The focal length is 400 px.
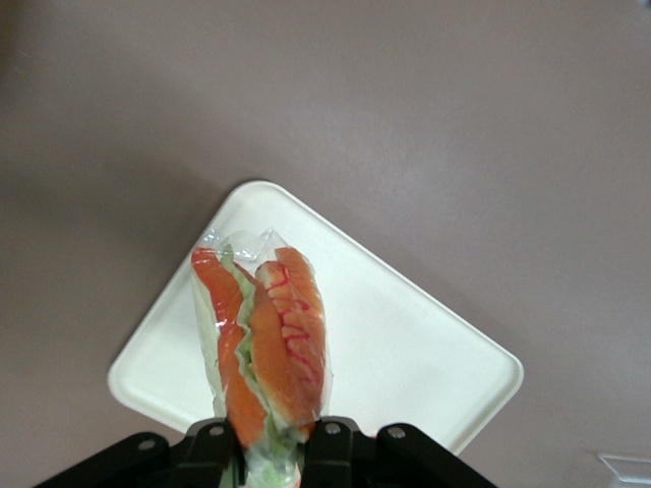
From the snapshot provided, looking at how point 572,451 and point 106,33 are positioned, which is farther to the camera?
point 572,451

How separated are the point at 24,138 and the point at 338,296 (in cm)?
30.3

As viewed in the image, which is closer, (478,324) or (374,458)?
(374,458)

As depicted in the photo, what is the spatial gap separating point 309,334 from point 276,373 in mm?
22

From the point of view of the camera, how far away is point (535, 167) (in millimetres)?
389

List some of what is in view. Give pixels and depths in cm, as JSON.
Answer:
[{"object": "sandwich", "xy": [265, 342], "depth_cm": 14.5}]

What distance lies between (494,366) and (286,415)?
15.04 inches

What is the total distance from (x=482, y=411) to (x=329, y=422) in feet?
1.312

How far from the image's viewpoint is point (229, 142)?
0.345 meters

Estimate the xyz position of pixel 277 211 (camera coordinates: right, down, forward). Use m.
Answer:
(-0.047, -0.034, 0.364)

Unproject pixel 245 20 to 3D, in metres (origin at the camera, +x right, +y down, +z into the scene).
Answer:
(-0.068, -0.187, 0.322)

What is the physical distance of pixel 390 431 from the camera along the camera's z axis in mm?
113

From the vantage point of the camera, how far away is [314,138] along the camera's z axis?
35.4 cm

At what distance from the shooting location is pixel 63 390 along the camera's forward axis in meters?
0.386

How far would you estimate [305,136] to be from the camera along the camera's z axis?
0.353 meters

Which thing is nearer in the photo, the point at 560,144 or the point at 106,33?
the point at 106,33

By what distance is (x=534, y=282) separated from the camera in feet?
1.390

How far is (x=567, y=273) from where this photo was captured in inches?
16.78
